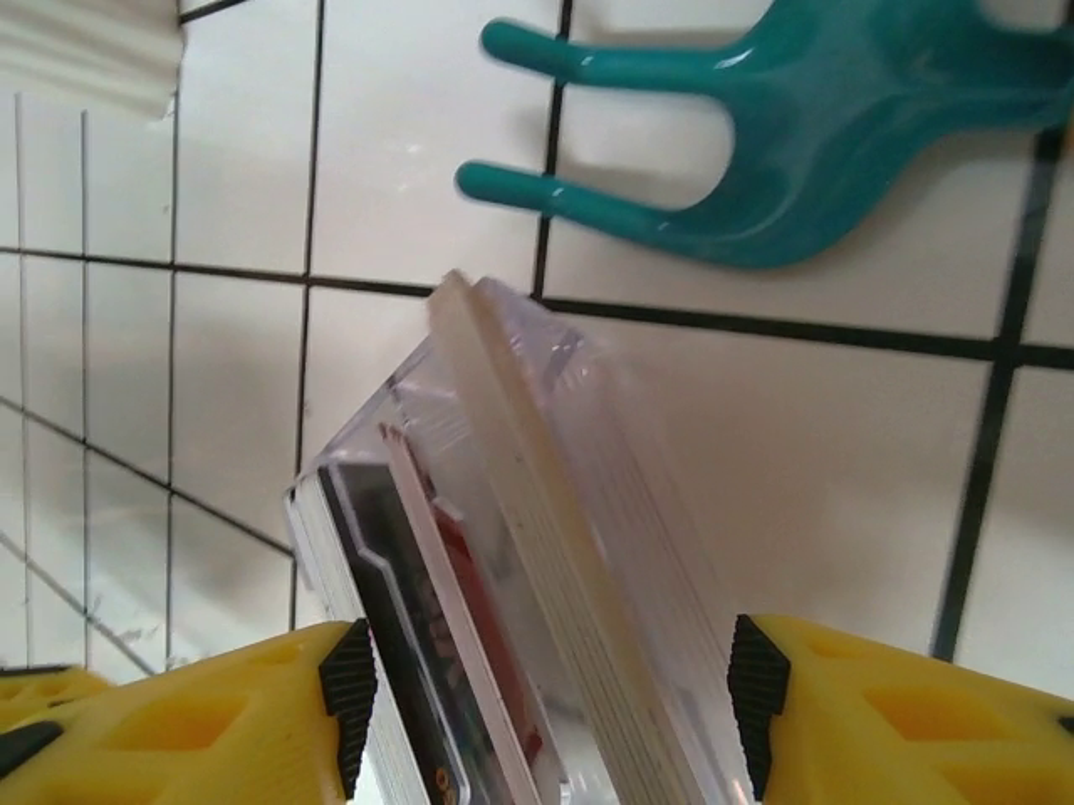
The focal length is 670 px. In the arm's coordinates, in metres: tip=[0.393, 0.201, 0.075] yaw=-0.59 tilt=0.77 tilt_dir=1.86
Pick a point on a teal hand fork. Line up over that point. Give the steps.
Teal hand fork: pixel (836, 88)
Where the gripper would land: (723, 564)
Gap right in the image ≈ 0.028 m
Gap up in the image ≈ 0.090 m
Image right, in the arm's axes = (cos(yaw), sin(yaw)) = (cos(-0.59), sin(-0.59)) = (0.831, -0.556)
Image up, in the arm's axes = (-sin(yaw), cos(yaw)) = (0.556, 0.831)
Move = gap right × image right + gap up × image up = 0.028 × (0.831, -0.556) + 0.090 × (0.556, 0.831) = (0.073, 0.059) m
Target = tip + move = (0.393, 0.201) + (0.073, 0.059) = (0.466, 0.260) m
Distance to move = √(0.073² + 0.059²) = 0.094 m
Lined up before the move (within 0.02 m)? 0.094 ≥ 0.02, so no
